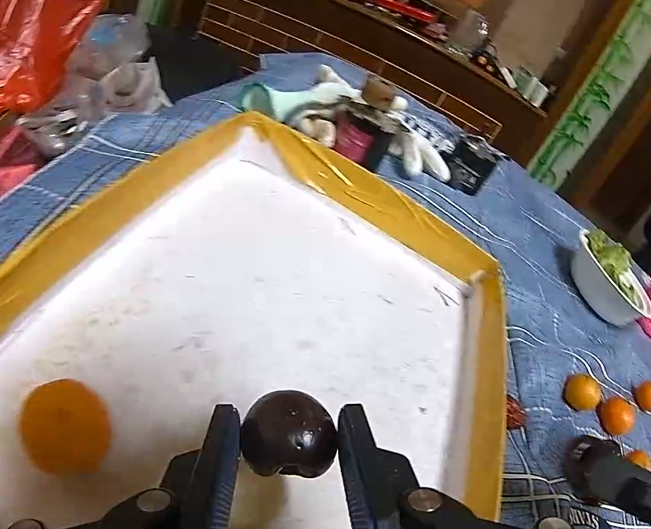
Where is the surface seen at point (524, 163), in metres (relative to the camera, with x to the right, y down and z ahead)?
(0.635, -0.328, 1.258)

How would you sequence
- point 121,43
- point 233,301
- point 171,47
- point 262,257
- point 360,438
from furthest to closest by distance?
point 171,47
point 121,43
point 262,257
point 233,301
point 360,438

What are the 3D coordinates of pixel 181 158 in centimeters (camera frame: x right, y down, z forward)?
(-8.8, -6.8, 25.6)

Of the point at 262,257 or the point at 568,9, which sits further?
the point at 568,9

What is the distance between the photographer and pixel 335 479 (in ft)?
0.604

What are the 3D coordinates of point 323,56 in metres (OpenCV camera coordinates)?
(0.001, -0.363, 0.699)

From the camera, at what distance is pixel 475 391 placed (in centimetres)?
25.5

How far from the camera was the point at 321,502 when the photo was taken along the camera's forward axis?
0.173m

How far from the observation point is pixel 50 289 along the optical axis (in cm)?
17.7

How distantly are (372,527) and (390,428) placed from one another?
0.154 metres

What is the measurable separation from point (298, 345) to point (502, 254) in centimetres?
29.3

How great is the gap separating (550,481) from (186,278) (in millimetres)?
264

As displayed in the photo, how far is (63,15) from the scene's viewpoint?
0.534 meters

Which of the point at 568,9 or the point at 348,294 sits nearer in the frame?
the point at 348,294

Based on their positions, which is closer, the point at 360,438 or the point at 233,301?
the point at 360,438

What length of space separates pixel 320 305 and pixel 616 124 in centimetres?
144.4

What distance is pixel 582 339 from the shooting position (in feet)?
1.307

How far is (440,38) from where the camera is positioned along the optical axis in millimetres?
1191

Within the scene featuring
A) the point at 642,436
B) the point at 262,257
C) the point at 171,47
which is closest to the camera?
the point at 262,257

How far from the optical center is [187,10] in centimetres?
119.9

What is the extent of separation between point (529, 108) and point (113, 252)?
50.35 inches

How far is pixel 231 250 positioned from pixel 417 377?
0.137 metres

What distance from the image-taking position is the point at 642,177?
362.7 cm
